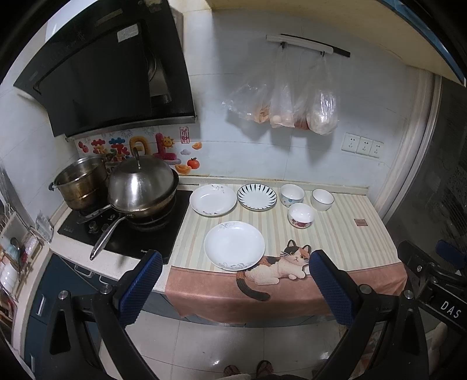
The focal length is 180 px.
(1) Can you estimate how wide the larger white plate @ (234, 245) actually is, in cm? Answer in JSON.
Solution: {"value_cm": 21.5}
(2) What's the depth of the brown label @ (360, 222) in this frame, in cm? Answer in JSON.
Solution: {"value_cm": 71.9}
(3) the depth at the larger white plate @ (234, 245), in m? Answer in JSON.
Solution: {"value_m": 0.634}
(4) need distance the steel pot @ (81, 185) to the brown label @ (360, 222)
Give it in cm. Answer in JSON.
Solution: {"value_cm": 130.4}
